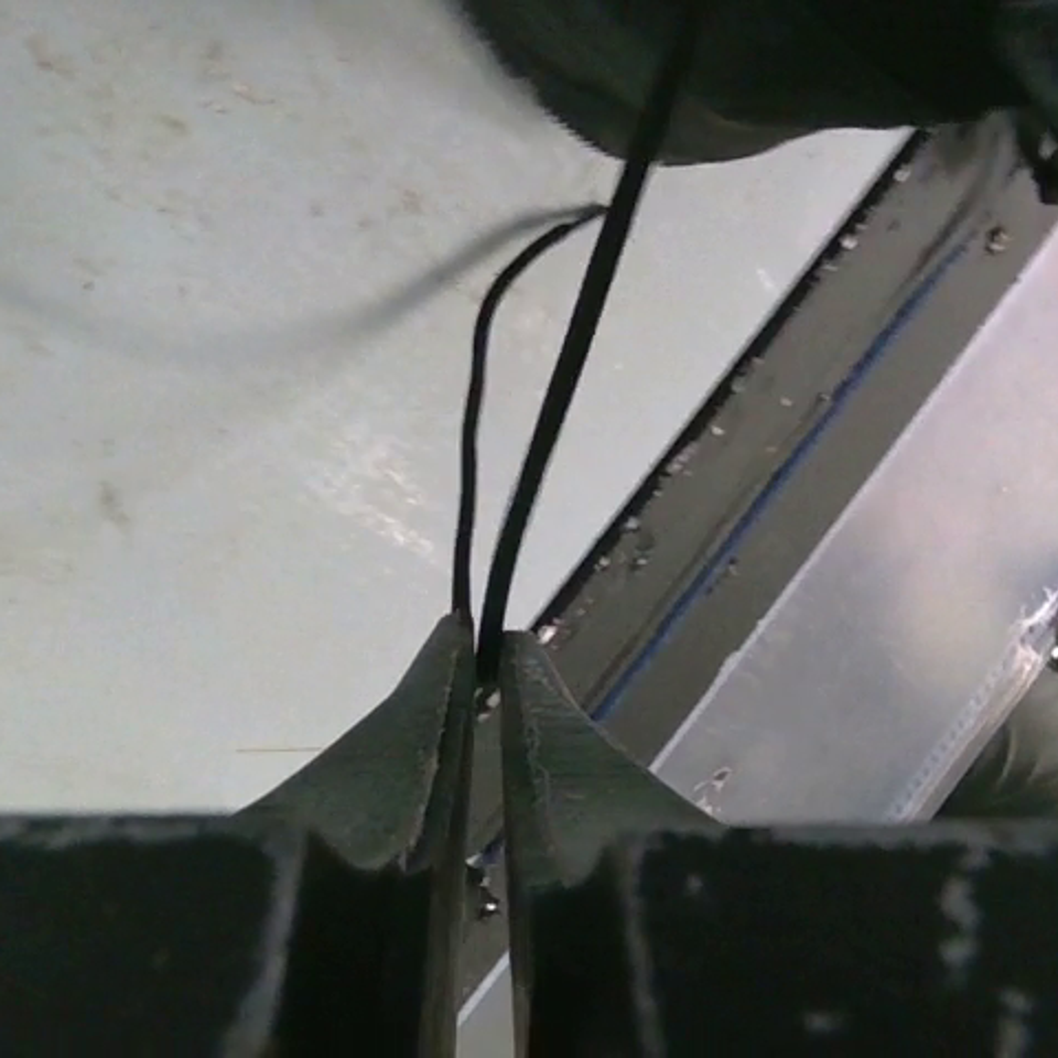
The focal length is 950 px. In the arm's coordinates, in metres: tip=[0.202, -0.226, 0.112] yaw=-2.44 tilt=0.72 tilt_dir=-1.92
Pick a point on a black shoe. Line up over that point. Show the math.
Black shoe: pixel (812, 65)
Spot straight below the gripper: (213, 419)
Offset right in the picture ≈ 0.097 m
Offset up in the picture ≈ 0.076 m
Picture right, in the arm's axes = (cos(yaw), sin(yaw)) = (cos(-2.44), sin(-2.44)) = (-0.764, -0.645)
Picture up, in the arm's axes = (-sin(yaw), cos(yaw)) = (0.645, -0.764)
Move = offset right · picture right + offset up · picture up = 0.097 · (-0.764, -0.645) + 0.076 · (0.645, -0.764) = (-0.025, -0.121) m
Target = tip + move = (0.202, -0.226) + (-0.025, -0.121) = (0.177, -0.347) m
Distance to move = √((-0.025)² + (-0.121)²) = 0.124 m
Lined up before the move (within 0.02 m)? 0.124 ≥ 0.02, so no
